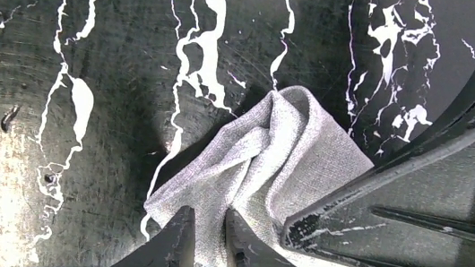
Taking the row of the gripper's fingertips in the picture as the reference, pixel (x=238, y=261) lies below it.
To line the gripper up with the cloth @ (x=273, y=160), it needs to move 0.03 m to the right.
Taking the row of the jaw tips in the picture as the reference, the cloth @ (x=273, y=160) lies above it.
